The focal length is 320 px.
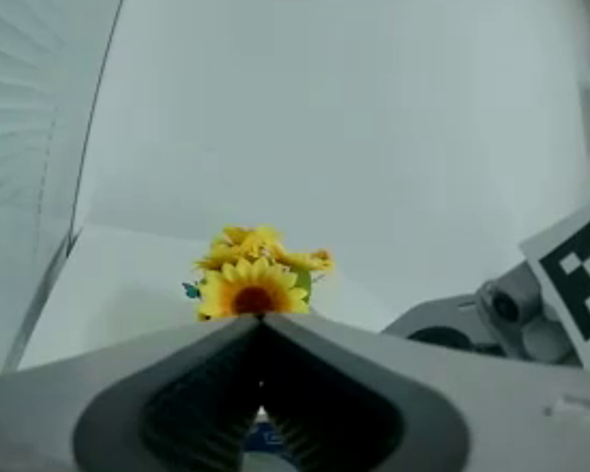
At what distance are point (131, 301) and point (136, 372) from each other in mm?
431

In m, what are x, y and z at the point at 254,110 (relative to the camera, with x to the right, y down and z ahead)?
(-0.082, -0.261, 0.638)

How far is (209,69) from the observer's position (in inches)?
22.02

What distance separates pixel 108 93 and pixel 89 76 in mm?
79

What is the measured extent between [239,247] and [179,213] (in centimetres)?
33.4

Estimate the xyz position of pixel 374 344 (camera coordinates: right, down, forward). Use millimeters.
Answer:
(22, 30, 91)

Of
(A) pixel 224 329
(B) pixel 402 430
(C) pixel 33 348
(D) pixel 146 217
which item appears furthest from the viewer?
(D) pixel 146 217

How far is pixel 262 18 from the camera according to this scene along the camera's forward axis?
56.4 cm

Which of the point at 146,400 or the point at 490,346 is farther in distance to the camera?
the point at 490,346

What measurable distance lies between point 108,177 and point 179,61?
0.881 ft

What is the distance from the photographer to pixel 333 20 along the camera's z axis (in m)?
0.640

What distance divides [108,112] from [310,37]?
0.465m

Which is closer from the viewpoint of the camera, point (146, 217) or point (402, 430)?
point (402, 430)

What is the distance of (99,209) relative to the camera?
57.2 cm

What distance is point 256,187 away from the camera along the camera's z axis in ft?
2.340

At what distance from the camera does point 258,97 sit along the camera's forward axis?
630 mm

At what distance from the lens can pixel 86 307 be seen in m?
0.392

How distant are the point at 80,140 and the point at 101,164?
6.9 cm

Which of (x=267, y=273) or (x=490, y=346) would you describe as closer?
(x=490, y=346)

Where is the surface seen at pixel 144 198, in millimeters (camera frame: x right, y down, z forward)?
(-300, -66, 606)

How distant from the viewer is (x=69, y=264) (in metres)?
0.462

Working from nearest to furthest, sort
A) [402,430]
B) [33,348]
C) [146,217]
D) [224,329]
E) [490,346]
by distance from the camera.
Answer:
[402,430], [224,329], [490,346], [33,348], [146,217]

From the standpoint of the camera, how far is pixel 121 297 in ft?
1.463
